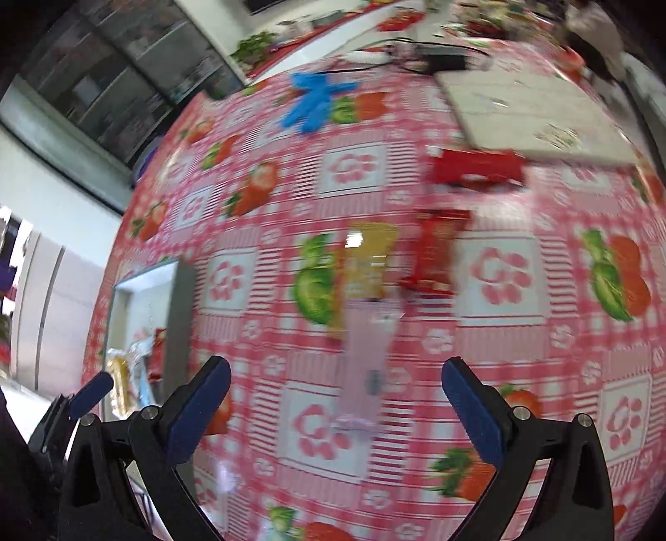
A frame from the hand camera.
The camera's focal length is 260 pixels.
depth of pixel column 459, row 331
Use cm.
15.7 centimetres
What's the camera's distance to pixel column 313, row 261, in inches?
8.6 inches
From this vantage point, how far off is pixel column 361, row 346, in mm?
158 millimetres
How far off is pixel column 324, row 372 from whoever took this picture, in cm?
18.2 centimetres
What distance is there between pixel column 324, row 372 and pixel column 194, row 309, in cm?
17.0 centimetres
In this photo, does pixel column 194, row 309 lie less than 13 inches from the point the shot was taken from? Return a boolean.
true
